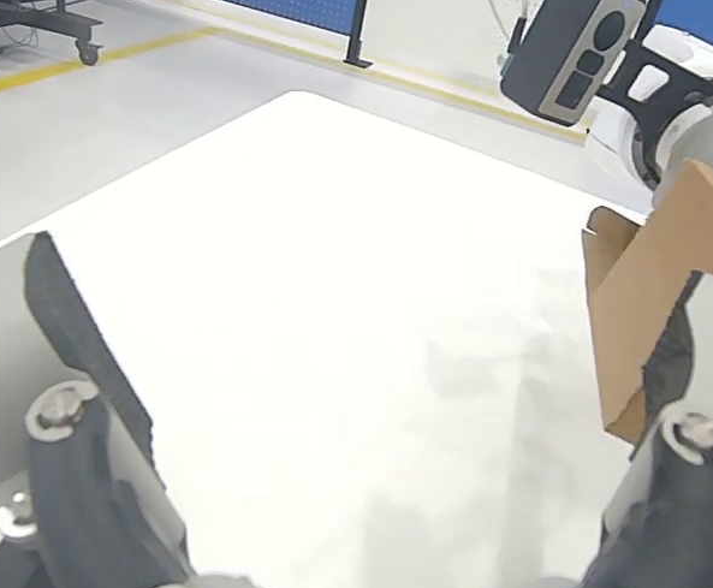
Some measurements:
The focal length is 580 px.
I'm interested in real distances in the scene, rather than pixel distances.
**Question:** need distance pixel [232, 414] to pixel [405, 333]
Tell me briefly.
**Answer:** Best guess: 148 mm.

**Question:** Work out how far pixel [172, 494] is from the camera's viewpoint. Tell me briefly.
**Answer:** Approximately 294 mm.

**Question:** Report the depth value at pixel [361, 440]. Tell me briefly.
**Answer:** About 346 mm.

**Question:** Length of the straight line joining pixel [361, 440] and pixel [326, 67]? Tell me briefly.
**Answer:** roughly 3073 mm

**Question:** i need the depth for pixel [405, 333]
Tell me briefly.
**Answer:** Pixel [405, 333] sits about 434 mm away.

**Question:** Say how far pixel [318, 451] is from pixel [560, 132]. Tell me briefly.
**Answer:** The distance is about 3079 mm.

